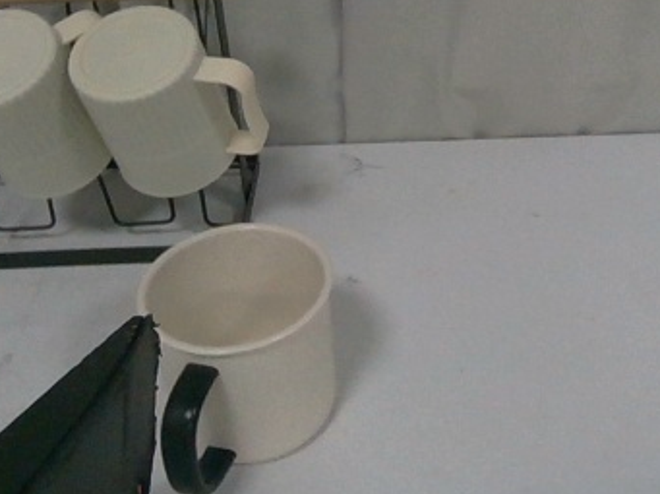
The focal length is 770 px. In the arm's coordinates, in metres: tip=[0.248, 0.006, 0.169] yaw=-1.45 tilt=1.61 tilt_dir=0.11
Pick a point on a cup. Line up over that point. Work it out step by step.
Cup: at (237, 297)
Where the gripper would land: below the image
Gap right in the image ~ -0.093 m
Gap up in the image ~ 0.266 m
Image right, in the arm's axes = (cos(yaw), sin(yaw)) = (cos(-1.45), sin(-1.45)) = (0.121, -0.993)
Image up, in the arm's axes = (-sin(yaw), cos(yaw)) = (0.993, 0.121)
Move = gap right * image right + gap up * image up = -0.093 * (0.121, -0.993) + 0.266 * (0.993, 0.121) = (0.253, 0.125) m
Goal = tip + move = (0.248, 0.006) + (0.253, 0.125) = (0.501, 0.131) m
Distance to move = sqrt(0.253**2 + 0.125**2) = 0.282 m
Lined up already (within 0.02 m)? 0.282 >= 0.02, so no
